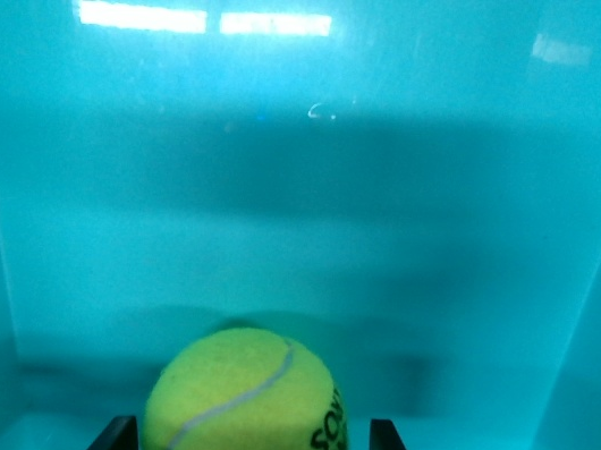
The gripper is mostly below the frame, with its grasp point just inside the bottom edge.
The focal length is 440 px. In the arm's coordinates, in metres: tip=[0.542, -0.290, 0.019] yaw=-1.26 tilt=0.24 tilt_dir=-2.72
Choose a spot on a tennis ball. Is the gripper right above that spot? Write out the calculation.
Tennis ball: at (246, 446)
Going straight down, the gripper lands at: (257, 433)
Gap right in the picture: about -0.002 m
Gap up in the picture: about 0.021 m (measured in the arm's xy plane; from this camera angle, the point appears below the landing spot)
Picture right, in the arm's axes = (cos(yaw), sin(yaw)) = (cos(-1.26), sin(-1.26)) = (0.306, -0.952)
Picture up, in the arm's axes = (-sin(yaw), cos(yaw)) = (0.952, 0.306)
Move = gap right * picture right + gap up * picture up = -0.002 * (0.306, -0.952) + 0.021 * (0.952, 0.306) = (0.019, 0.008) m
Goal = tip + move = (0.542, -0.290) + (0.019, 0.008) = (0.561, -0.282) m
Length of the move = sqrt(0.019^2 + 0.008^2) = 0.021 m
Lined up (within 0.02 m)? 0.021 >= 0.02, so no
